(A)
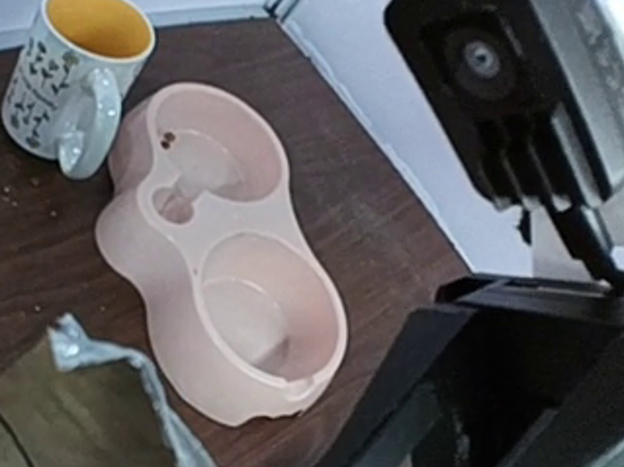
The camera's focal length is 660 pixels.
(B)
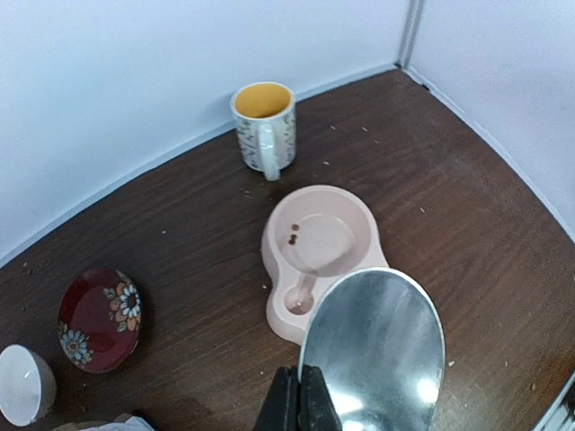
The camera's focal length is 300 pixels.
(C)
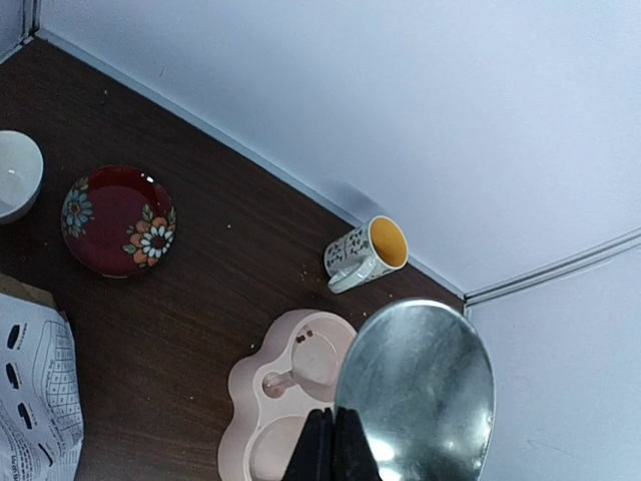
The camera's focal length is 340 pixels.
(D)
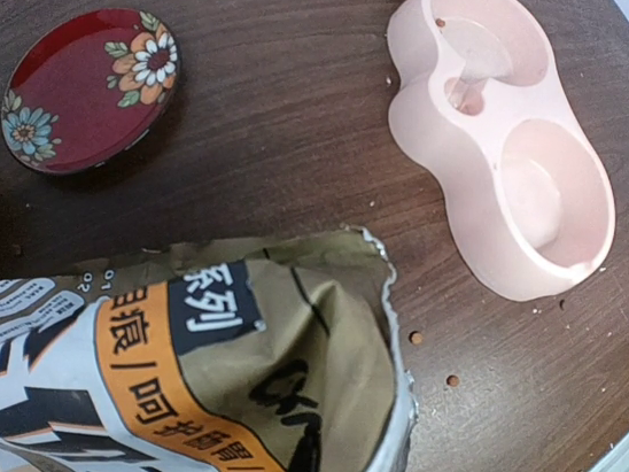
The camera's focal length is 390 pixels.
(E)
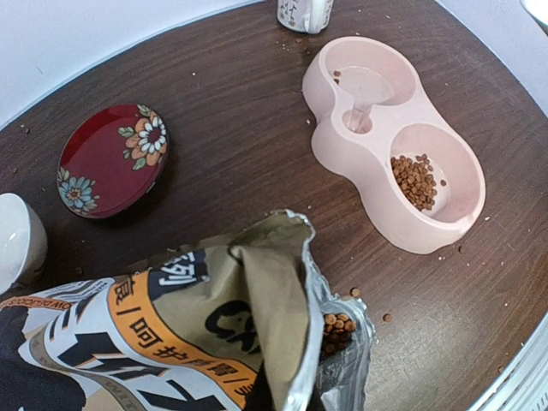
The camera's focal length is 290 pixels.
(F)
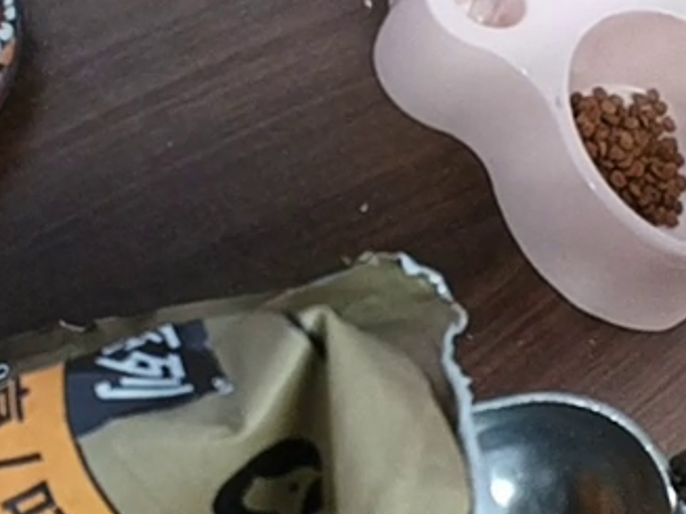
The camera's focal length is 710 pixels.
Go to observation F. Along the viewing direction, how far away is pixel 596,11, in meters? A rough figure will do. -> 0.30 metres
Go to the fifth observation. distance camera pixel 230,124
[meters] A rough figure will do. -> 0.34 metres
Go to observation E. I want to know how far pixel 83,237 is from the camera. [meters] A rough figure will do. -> 0.28 metres
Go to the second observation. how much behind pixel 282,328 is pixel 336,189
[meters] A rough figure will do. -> 0.07 metres
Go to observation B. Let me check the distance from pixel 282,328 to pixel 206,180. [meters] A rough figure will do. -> 0.27 metres
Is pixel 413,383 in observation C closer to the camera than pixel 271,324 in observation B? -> Yes
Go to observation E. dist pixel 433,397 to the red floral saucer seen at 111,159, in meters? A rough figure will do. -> 0.47 metres
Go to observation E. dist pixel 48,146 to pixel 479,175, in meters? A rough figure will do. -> 0.58 metres
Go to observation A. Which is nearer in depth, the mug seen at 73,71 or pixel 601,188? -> Pixel 601,188
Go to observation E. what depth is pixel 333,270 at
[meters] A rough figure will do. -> 0.29 metres
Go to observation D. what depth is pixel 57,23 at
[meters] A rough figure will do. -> 0.28 metres
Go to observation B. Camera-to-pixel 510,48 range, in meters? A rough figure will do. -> 0.41 metres
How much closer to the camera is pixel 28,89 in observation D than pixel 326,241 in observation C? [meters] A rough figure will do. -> 0.35 metres
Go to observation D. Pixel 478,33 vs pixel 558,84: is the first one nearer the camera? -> No
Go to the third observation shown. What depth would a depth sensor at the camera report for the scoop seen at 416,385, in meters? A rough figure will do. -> 0.12 metres
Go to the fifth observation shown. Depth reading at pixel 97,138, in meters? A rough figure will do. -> 0.31 metres
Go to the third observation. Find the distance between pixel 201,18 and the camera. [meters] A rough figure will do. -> 0.38 metres
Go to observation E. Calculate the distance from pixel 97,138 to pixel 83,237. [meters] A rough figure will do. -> 0.13 metres
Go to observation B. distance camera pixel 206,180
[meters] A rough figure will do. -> 0.48 metres
